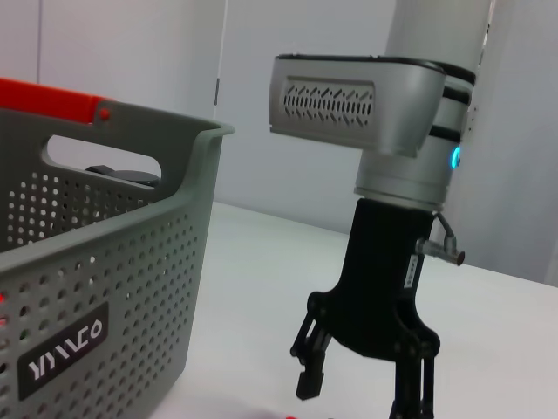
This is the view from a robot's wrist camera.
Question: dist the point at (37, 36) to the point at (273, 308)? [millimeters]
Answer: roughly 353 millimeters

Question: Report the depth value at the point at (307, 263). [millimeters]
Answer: roughly 702 millimeters

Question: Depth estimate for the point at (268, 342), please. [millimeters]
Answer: roughly 484 millimeters

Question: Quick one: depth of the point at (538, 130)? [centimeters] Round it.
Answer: roughly 81 centimeters

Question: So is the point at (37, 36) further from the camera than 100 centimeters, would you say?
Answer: nope

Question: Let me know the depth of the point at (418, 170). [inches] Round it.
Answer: roughly 11 inches

